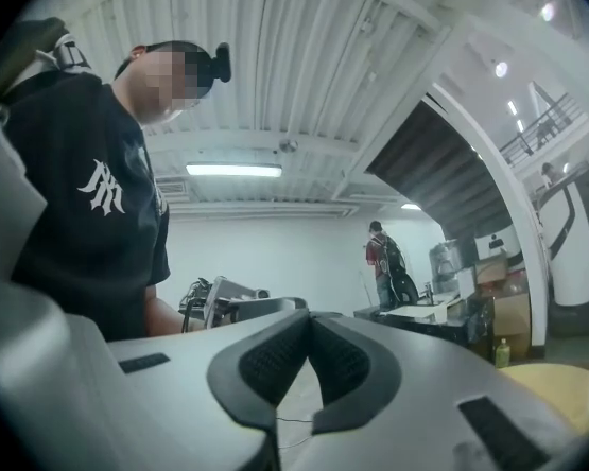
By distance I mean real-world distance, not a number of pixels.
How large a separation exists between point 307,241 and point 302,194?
0.93 m

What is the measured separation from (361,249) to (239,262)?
2480mm

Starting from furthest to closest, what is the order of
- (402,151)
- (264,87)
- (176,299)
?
(176,299) → (402,151) → (264,87)

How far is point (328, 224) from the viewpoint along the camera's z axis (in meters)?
3.36

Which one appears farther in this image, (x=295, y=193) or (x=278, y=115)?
(x=295, y=193)

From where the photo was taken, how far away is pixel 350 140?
192.3 cm

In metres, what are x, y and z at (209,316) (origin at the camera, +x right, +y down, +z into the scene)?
(-0.115, 0.109, 0.193)

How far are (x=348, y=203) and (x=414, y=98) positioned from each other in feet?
7.12

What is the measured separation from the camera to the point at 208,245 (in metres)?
2.79

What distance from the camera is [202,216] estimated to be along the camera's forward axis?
2852mm

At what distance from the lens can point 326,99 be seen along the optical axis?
1.38 meters

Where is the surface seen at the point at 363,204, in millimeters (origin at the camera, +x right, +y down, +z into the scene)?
(1542, -704, 3383)

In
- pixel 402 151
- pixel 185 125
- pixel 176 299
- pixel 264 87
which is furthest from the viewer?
pixel 176 299

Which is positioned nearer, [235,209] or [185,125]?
[185,125]

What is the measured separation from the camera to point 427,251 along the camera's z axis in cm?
361.4

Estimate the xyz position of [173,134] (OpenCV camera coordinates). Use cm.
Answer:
(-149.1, -121.4, 152.1)

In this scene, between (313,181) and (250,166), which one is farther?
(313,181)

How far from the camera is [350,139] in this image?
1905 millimetres

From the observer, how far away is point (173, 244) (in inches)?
104.96

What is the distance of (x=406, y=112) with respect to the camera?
121.1 cm

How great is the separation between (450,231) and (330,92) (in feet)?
10.05

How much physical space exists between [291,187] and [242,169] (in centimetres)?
122.0

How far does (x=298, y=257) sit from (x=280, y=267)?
39.3cm
